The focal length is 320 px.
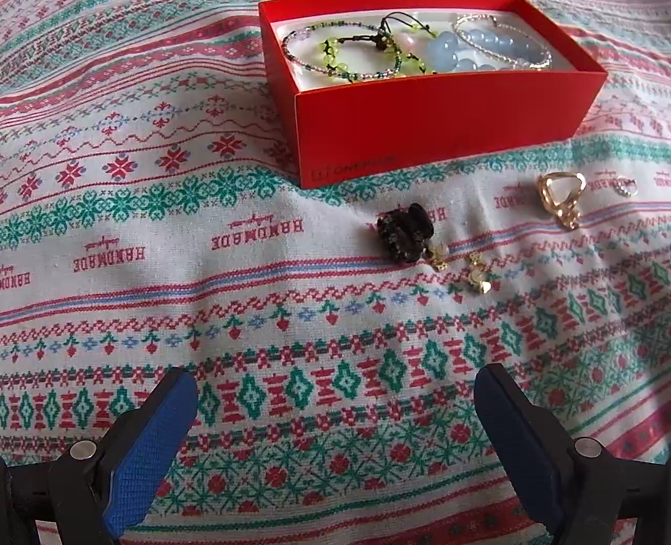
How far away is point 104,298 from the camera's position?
14.8 cm

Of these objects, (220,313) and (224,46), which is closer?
(220,313)

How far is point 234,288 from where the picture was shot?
154 millimetres

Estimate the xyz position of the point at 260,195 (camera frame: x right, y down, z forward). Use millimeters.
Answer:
(-34, -35, 167)

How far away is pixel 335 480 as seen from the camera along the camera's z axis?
0.387 ft

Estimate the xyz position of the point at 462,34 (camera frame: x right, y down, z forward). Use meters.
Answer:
(0.072, -0.135, 0.178)

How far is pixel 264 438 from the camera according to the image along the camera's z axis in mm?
125

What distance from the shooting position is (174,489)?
11.4cm

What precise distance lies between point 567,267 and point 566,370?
5.5 centimetres

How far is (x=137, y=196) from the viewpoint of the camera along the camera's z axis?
0.535ft

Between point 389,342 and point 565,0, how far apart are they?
45.7 cm

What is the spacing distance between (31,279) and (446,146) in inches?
8.73

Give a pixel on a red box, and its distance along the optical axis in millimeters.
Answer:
(441, 123), 164 millimeters

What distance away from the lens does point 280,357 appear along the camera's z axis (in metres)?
0.141

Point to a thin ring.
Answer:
[626, 186]

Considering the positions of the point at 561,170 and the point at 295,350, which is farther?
the point at 561,170

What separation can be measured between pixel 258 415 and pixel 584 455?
0.349ft

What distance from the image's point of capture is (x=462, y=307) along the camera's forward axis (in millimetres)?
158
